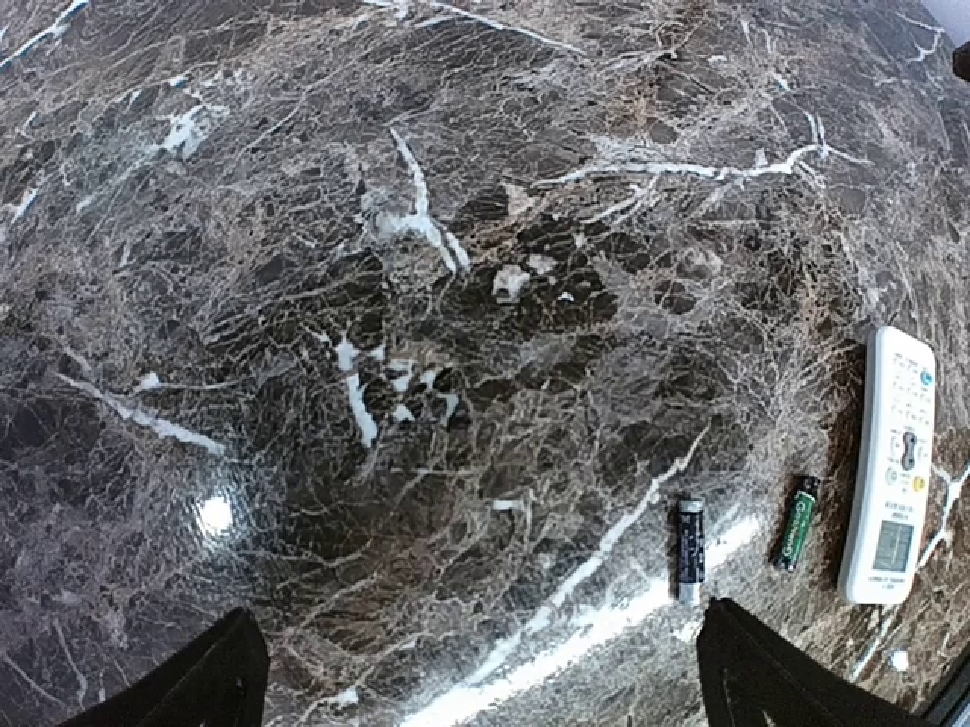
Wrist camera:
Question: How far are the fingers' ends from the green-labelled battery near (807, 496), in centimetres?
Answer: About 17.0 cm

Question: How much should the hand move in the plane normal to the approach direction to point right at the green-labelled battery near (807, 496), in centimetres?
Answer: Right: 14.1 cm and down: 4.0 cm

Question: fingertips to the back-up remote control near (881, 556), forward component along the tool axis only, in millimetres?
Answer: About 61 mm

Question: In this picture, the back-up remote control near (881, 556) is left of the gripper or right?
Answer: Right

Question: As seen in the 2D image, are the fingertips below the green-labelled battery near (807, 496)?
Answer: Yes

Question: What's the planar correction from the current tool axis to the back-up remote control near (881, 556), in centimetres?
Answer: Right: 18.1 cm and down: 6.1 cm

